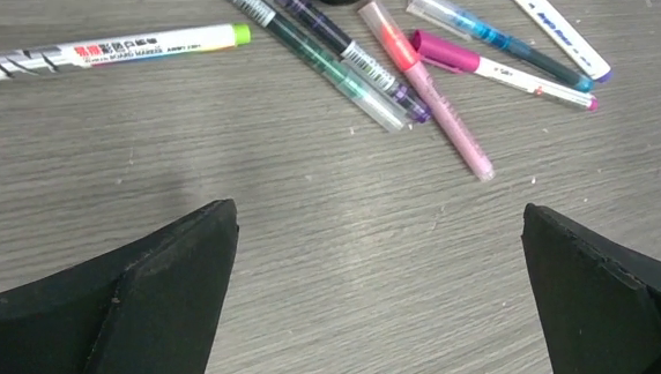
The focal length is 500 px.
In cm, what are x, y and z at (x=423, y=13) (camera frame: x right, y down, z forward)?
(5.0, -9.3, 25.8)

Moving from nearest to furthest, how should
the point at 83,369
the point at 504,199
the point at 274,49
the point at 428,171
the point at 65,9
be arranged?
1. the point at 83,369
2. the point at 65,9
3. the point at 274,49
4. the point at 428,171
5. the point at 504,199

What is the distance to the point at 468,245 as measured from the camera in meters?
0.285

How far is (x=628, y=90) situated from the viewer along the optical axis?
0.329 meters

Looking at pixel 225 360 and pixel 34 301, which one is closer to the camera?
pixel 34 301

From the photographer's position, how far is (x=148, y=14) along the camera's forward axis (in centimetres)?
21.6

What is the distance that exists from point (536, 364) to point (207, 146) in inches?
9.50

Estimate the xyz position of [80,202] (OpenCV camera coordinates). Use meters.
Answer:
(-0.099, 0.006, 0.212)

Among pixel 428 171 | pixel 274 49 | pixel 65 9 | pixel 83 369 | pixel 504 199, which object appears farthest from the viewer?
pixel 504 199

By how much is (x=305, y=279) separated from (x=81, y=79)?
13.1 centimetres

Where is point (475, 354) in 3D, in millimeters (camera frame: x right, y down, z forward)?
(86, 99, 291)

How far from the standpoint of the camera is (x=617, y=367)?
0.086 m

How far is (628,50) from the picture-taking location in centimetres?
32.7

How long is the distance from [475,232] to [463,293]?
1.41 inches

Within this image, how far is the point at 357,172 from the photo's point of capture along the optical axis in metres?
0.256

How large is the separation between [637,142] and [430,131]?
17.8cm

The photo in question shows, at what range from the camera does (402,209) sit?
267 millimetres

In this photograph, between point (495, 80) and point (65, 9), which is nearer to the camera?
point (65, 9)

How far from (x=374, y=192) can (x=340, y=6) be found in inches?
3.72

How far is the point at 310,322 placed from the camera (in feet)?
0.826

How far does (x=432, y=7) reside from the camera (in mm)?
257

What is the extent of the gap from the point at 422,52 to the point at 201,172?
126 millimetres

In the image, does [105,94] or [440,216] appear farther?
[440,216]
